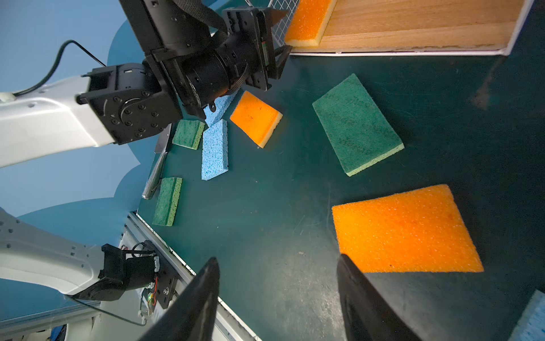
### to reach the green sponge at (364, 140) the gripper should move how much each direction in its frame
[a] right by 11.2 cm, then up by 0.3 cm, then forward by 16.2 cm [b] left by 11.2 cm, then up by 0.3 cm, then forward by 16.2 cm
a

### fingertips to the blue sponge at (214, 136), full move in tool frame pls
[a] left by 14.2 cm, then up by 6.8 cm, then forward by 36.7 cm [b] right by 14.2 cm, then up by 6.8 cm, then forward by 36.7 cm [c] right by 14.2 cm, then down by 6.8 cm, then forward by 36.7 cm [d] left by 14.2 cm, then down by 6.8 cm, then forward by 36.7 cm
d

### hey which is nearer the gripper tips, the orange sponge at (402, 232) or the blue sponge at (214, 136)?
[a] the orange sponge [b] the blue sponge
a

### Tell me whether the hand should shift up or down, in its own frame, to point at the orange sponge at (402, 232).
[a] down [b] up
a

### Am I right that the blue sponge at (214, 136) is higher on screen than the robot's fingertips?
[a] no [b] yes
b

